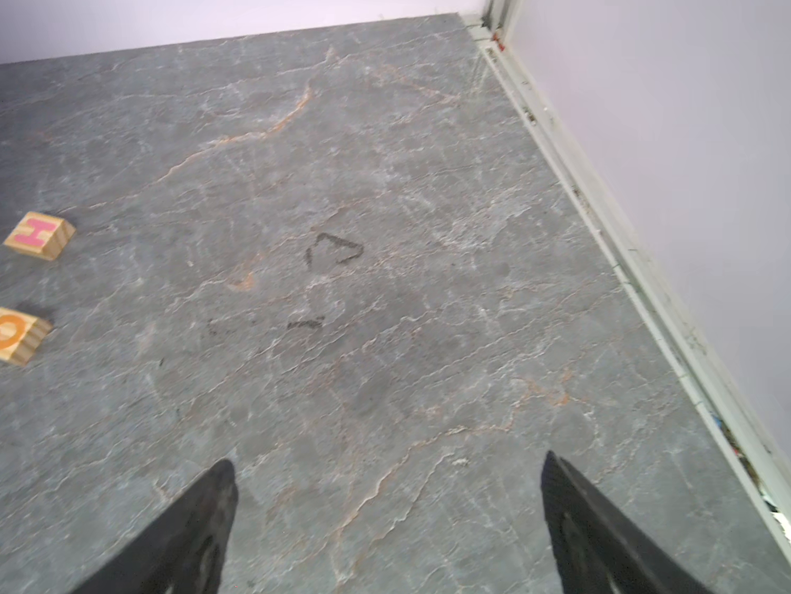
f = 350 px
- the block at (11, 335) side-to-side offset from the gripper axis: left by 0.258 m
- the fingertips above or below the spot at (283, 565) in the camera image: above
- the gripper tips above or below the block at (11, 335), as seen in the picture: below
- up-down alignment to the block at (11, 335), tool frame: down by 0.051 m
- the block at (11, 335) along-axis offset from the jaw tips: 0.135 m
